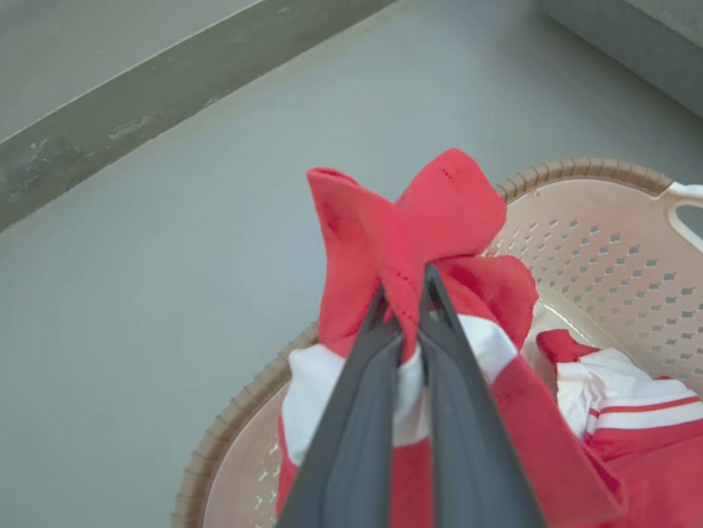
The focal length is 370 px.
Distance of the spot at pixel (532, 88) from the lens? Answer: From the lens, the spot at pixel (532, 88) is about 38.6 centimeters away.
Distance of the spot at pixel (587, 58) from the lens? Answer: From the lens, the spot at pixel (587, 58) is about 39.3 centimeters away.
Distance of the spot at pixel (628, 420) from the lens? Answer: From the lens, the spot at pixel (628, 420) is about 19.6 centimeters away.
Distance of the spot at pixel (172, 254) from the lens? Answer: From the lens, the spot at pixel (172, 254) is about 36.2 centimeters away.
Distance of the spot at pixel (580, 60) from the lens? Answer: From the lens, the spot at pixel (580, 60) is about 39.3 centimeters away.
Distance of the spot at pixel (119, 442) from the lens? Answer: From the lens, the spot at pixel (119, 442) is about 30.2 centimeters away.
